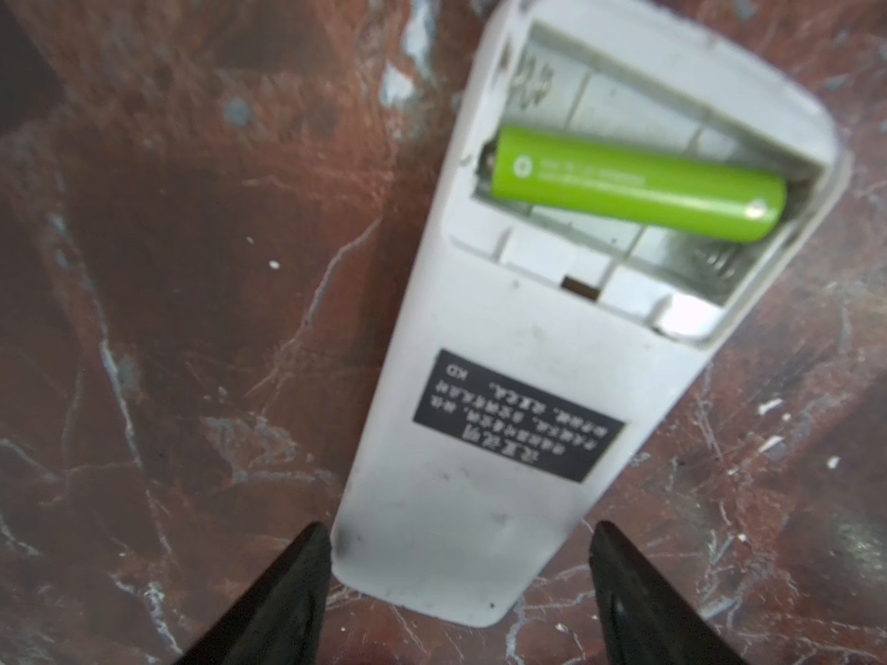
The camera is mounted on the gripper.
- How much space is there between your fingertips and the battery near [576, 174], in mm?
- Close to 84 millimeters.
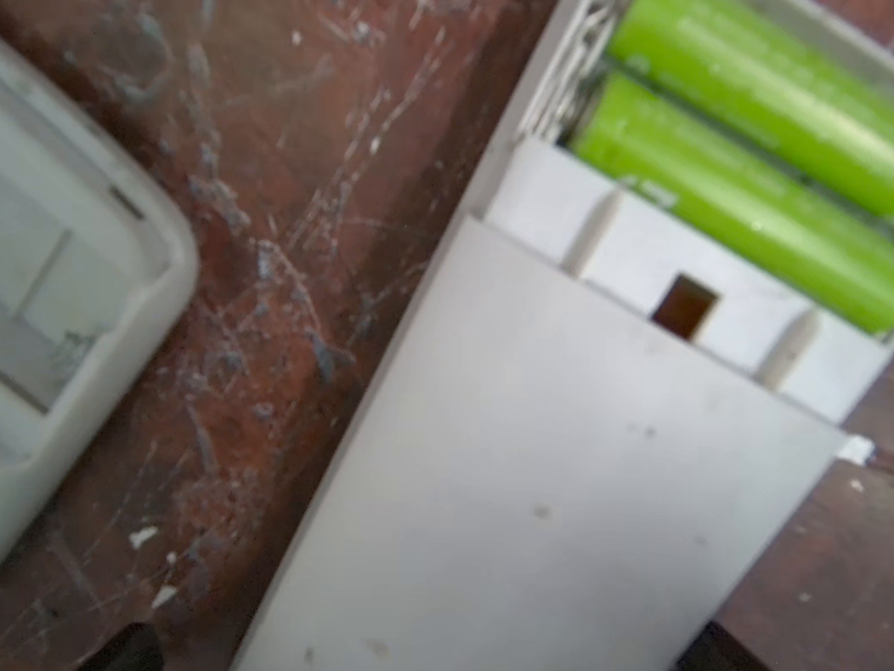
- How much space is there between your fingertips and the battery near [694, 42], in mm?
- Close to 91 millimeters.
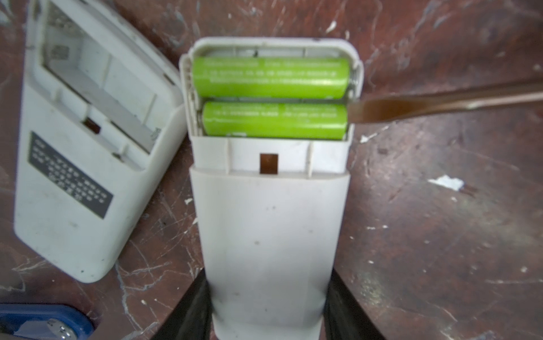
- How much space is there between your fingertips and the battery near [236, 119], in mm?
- Close to 74 millimeters.
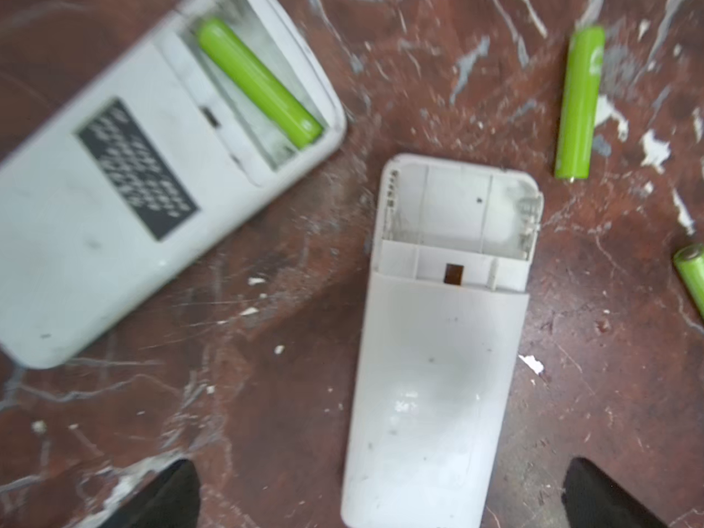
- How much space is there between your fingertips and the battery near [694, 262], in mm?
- Close to 127 millimeters.
